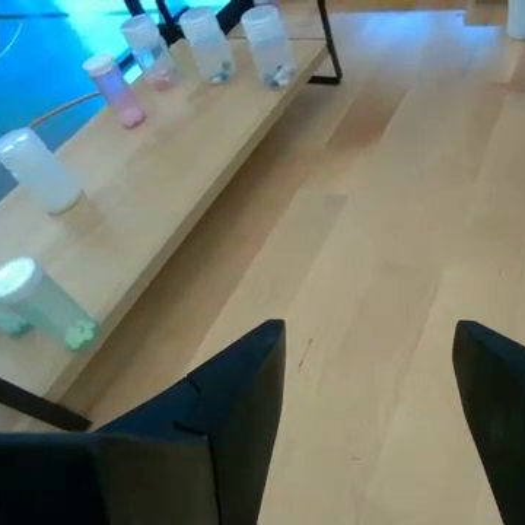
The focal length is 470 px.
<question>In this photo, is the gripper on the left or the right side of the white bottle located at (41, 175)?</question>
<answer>right</answer>
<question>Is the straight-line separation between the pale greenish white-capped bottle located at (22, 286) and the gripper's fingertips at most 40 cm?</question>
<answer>Yes</answer>
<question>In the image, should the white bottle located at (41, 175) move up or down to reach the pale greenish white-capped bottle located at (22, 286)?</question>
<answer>down</answer>
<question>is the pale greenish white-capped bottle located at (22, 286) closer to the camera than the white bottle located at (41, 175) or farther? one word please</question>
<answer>closer</answer>
